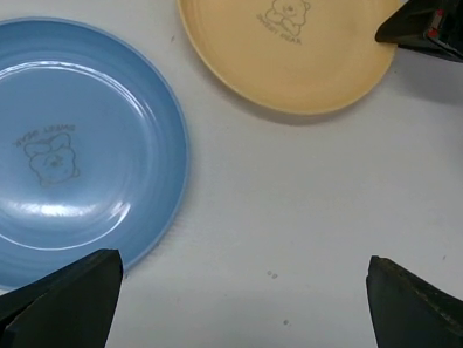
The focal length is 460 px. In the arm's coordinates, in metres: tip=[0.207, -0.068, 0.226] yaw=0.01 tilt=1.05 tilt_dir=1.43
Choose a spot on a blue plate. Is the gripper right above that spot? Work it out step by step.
Blue plate: pixel (40, 144)
Where the gripper would land: (179, 272)
Gap right in the image ≈ -0.106 m
Gap up in the image ≈ 0.091 m
Image right, in the arm's axes = (cos(yaw), sin(yaw)) = (cos(0.01), sin(0.01)) = (1.000, 0.010)
Image up, in the arm's axes = (-sin(yaw), cos(yaw)) = (-0.010, 1.000)
Move = gap right · image right + gap up · image up = -0.106 · (1.000, 0.010) + 0.091 · (-0.010, 1.000) = (-0.107, 0.090) m
New position = tip + move = (0.207, -0.068) + (-0.107, 0.090) = (0.100, 0.022) m
Length of the move = √((-0.107)² + 0.090²) = 0.140 m
Lined up (within 0.02 m)? 0.140 ≥ 0.02, so no
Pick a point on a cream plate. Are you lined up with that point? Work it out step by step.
Cream plate: pixel (284, 6)
Where the gripper would land: (179, 272)
Gap right in the image ≈ 0.082 m
Gap up in the image ≈ 0.232 m
Image right, in the arm's axes = (cos(yaw), sin(yaw)) = (cos(0.01), sin(0.01)) = (1.000, 0.010)
Image up, in the arm's axes = (-sin(yaw), cos(yaw)) = (-0.010, 1.000)
Move = gap right · image right + gap up · image up = 0.082 · (1.000, 0.010) + 0.232 · (-0.010, 1.000) = (0.080, 0.233) m
New position = tip + move = (0.207, -0.068) + (0.080, 0.233) = (0.287, 0.165) m
Length of the move = √(0.080² + 0.233²) = 0.246 m
Lined up (within 0.02 m)? 0.246 ≥ 0.02, so no
